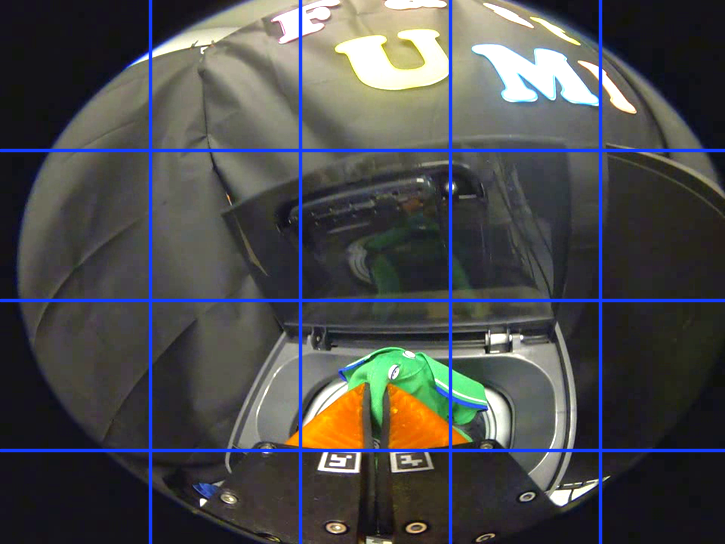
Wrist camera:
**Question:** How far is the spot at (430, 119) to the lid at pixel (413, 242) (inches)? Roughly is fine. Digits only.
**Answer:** 22

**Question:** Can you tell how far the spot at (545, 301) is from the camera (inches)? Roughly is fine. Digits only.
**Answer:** 8

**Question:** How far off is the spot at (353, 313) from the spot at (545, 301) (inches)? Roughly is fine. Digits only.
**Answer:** 9

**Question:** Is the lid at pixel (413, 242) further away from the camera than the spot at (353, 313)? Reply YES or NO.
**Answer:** NO

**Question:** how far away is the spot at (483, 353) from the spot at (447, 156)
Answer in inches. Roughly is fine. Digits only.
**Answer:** 9

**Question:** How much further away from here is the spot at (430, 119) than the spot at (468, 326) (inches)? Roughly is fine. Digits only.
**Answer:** 11

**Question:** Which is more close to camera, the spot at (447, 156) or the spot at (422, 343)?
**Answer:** spot at (447, 156)

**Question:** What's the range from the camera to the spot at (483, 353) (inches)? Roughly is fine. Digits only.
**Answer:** 9

